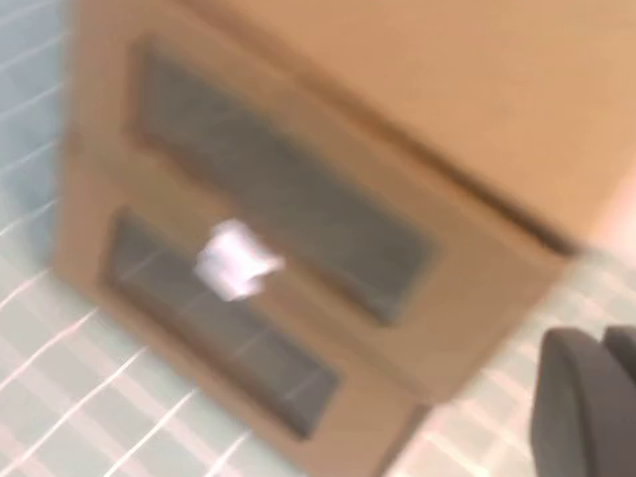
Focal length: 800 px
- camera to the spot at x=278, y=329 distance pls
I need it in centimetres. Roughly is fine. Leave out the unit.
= 49
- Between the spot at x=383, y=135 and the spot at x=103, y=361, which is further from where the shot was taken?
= spot at x=103, y=361
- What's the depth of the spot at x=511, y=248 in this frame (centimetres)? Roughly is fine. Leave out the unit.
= 34
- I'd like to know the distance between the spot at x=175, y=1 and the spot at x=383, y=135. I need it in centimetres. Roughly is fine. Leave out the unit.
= 12
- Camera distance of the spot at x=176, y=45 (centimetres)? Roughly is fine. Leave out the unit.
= 39
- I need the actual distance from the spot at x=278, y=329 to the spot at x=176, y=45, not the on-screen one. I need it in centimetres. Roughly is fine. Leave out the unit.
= 18
